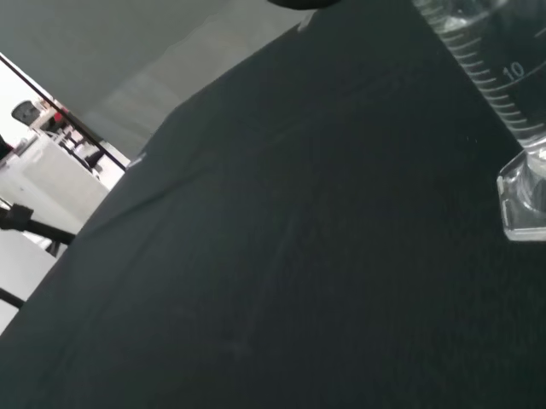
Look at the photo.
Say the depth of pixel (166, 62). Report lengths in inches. approx. 83.3 in
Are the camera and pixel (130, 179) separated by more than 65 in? nope
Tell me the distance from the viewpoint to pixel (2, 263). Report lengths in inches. approx. 93.6 in
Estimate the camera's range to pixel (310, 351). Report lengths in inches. approx. 10.3 in
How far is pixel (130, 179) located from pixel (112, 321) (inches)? approx. 15.0 in
